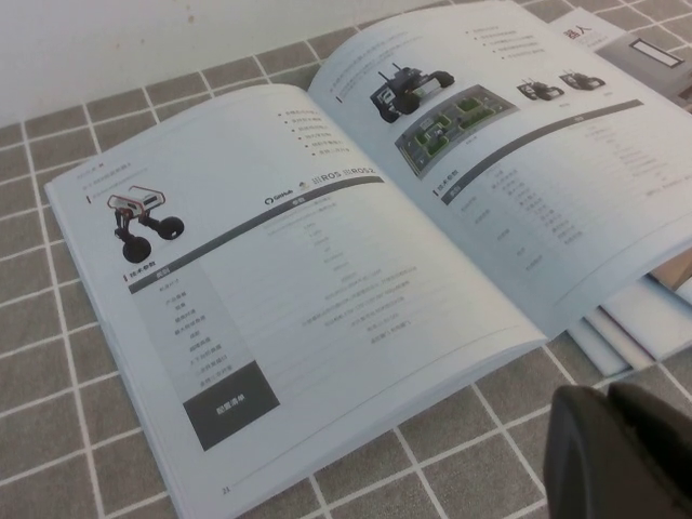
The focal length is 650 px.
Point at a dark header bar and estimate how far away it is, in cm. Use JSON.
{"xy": [542, 132], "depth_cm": 45.9}
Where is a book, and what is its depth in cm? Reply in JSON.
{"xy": [310, 264], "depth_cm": 41.0}
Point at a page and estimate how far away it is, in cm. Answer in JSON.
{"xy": [539, 156], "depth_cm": 44.6}
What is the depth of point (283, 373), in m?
0.367
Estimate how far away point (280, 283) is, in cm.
40.3
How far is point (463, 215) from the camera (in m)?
0.438
